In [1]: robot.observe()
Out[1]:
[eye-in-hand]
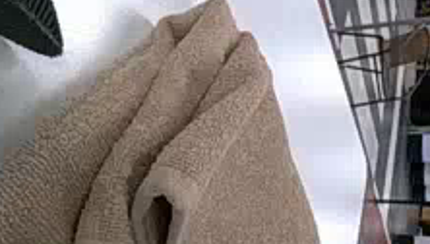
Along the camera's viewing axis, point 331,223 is 58 centimeters out.
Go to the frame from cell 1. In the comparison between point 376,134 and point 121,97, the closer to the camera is point 121,97.
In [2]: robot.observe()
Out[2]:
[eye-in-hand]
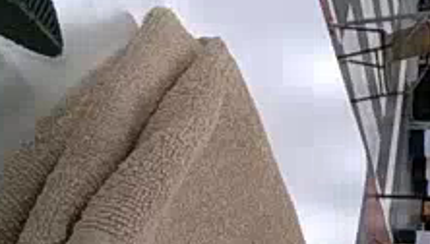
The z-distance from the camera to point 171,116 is 19 centimeters.
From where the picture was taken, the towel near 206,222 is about 23 centimeters away.
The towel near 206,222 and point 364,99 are 447 centimeters apart.
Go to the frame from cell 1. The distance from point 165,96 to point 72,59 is 5 centimeters.
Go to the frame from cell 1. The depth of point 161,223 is 19 centimeters.
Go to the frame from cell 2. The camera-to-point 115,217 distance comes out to 15 centimeters.
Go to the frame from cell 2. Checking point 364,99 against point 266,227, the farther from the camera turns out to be point 364,99.
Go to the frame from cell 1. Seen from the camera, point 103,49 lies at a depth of 22 centimeters.
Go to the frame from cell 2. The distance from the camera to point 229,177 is 24 centimeters.
